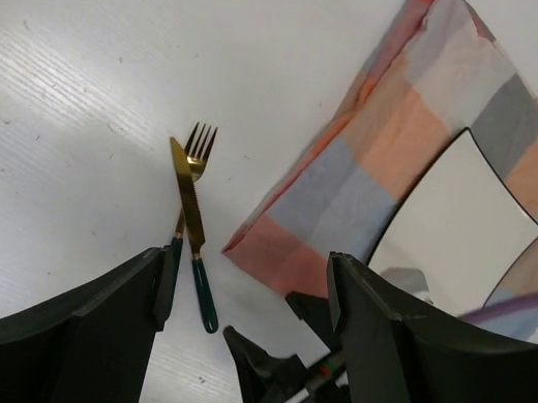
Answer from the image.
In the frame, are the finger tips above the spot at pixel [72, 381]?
Yes

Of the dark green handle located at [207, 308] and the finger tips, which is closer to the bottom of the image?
The dark green handle located at [207, 308]

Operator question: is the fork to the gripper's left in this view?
Yes

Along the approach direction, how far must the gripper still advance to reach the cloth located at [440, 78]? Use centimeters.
Approx. 31.3 cm

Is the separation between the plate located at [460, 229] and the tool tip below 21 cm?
No

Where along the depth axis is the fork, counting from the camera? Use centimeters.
Approx. 37.6 cm

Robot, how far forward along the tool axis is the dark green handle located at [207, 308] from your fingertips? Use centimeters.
Approx. 10.1 cm

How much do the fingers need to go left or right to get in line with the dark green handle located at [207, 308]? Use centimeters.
5.1 cm to the left

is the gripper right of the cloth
No

